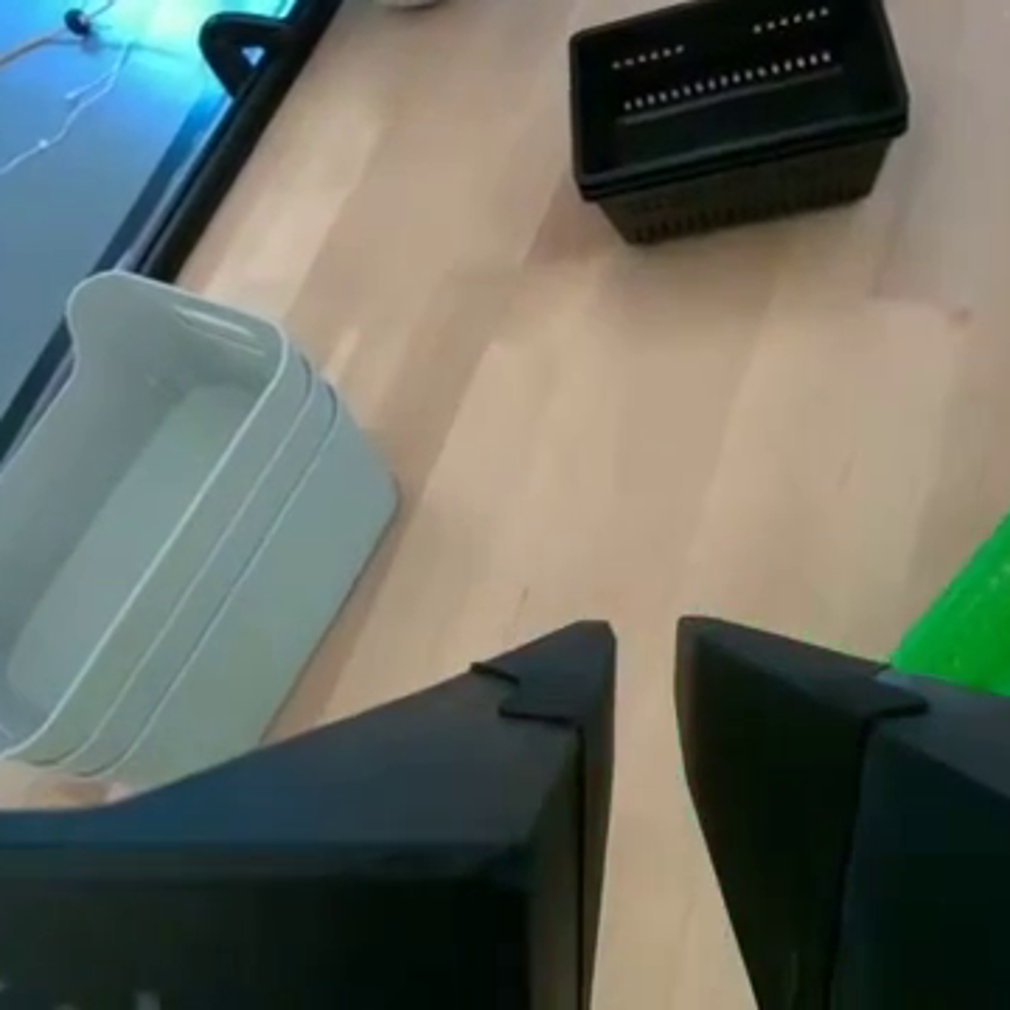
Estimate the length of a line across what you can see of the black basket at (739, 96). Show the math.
True size ≈ 16.3 cm
Opposite edges: (577, 142), (901, 74)
Size in pixels = √((901 - 577)² + (142 - 74)²) = 331 px
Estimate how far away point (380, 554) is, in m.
0.464
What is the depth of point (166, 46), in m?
1.960
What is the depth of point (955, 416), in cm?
42.3
